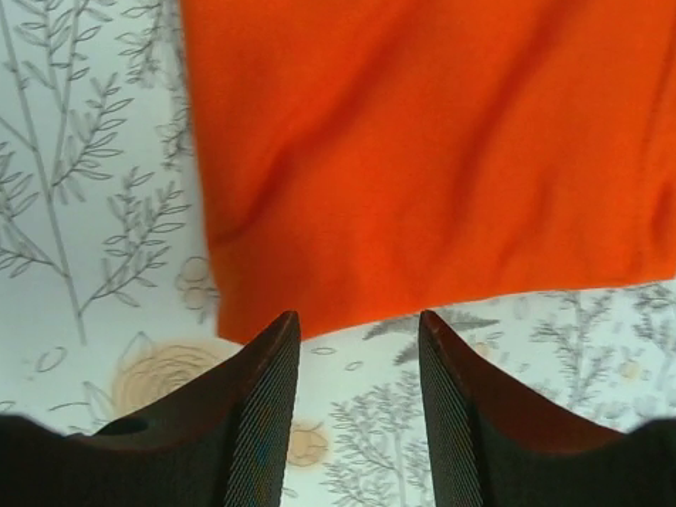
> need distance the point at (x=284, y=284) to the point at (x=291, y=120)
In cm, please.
5.4 centimetres
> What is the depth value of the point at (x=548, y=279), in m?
0.223 metres
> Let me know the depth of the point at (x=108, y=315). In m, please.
0.187 metres
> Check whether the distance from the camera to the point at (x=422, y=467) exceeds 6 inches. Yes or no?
yes
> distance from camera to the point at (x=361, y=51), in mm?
178 millimetres
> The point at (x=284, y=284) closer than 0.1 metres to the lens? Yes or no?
no
